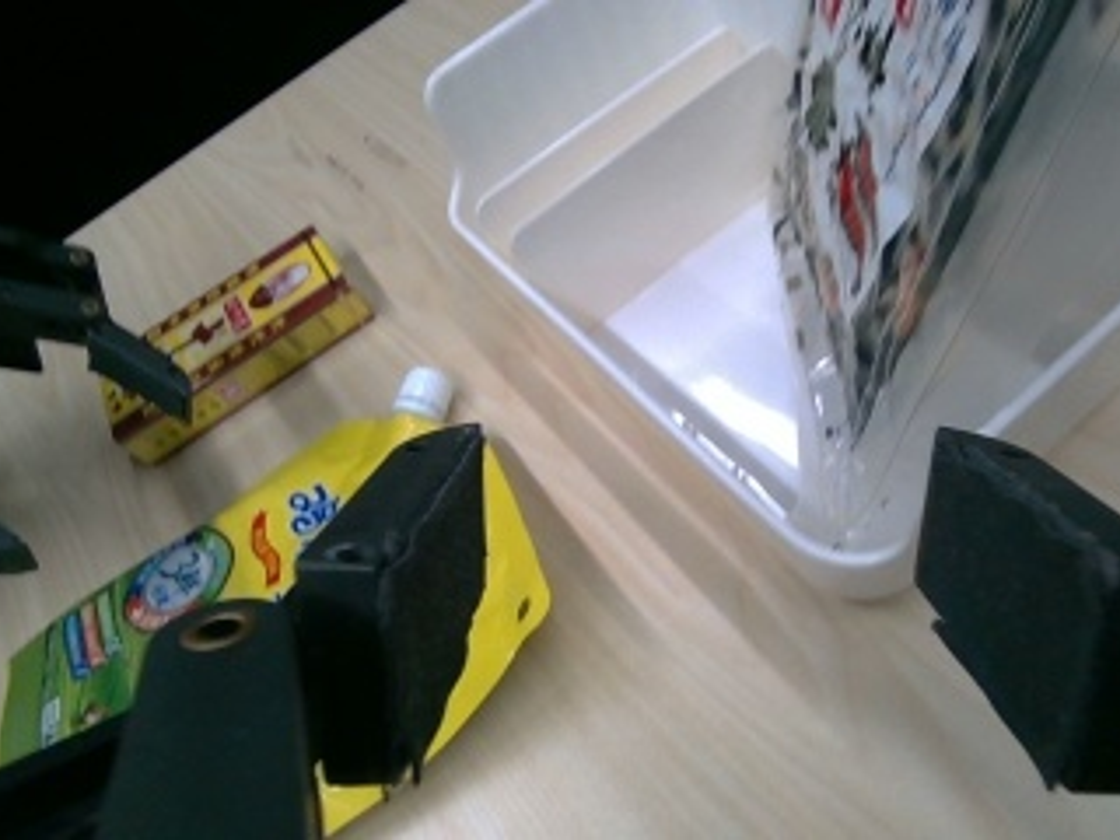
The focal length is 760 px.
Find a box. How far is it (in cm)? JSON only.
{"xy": [281, 309], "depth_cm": 34.2}
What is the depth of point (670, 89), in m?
0.291
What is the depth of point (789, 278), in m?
0.263
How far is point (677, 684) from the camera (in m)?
0.229
